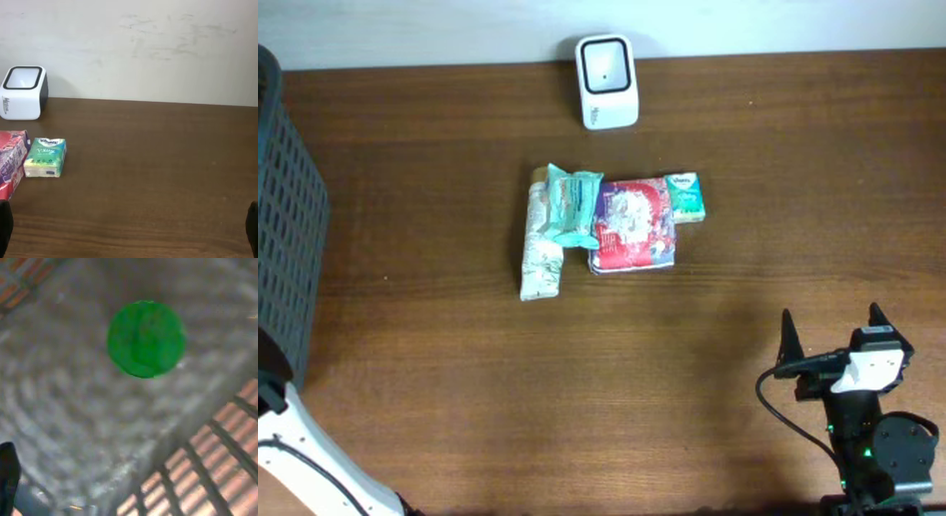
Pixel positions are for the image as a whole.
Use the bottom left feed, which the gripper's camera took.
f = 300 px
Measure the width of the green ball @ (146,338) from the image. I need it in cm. around 6.6 centimetres
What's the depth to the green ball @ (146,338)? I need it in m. around 0.248 metres
